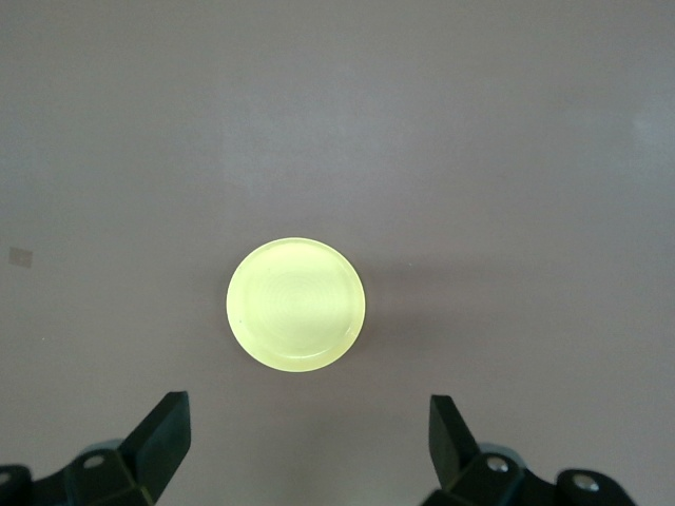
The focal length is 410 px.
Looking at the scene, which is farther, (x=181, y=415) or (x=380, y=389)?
(x=380, y=389)

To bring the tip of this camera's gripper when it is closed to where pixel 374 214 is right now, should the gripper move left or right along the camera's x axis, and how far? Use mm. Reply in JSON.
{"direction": "right", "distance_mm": 57}

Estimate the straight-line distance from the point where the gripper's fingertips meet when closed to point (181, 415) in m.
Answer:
0.050

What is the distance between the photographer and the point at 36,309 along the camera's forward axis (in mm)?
560

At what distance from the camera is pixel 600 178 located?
0.546 meters

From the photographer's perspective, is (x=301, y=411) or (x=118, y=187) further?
(x=301, y=411)

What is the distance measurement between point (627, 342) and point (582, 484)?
0.604 metres

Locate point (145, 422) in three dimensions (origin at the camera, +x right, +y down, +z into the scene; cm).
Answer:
(-6.1, 5.2, 12.6)

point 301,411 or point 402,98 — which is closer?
point 402,98

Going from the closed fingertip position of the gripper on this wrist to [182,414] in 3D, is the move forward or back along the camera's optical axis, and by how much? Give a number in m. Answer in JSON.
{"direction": "back", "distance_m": 0.019}

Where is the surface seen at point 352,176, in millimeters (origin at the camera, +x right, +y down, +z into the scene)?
(17, -103, 541)

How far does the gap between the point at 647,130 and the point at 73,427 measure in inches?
35.39

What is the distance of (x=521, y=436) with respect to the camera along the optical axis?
0.596 m

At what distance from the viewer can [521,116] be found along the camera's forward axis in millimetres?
533

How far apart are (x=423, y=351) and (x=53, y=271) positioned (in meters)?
0.523

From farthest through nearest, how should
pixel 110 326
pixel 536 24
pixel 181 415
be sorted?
pixel 110 326 > pixel 536 24 > pixel 181 415

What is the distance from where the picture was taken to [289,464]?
598 millimetres

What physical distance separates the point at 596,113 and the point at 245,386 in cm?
60.6

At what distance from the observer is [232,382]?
1.902 feet

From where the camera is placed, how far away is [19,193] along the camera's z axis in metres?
0.538

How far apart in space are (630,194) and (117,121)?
0.690 metres

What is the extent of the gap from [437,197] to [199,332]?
1.231 ft

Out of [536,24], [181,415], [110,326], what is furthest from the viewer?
[110,326]

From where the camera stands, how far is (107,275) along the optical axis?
555 mm

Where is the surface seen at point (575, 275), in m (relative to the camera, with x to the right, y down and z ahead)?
(0.327, 0.029, 0.564)

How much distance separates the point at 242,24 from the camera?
0.513 metres

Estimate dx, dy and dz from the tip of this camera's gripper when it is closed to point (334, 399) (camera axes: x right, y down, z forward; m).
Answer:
(0.003, 0.148, 0.421)
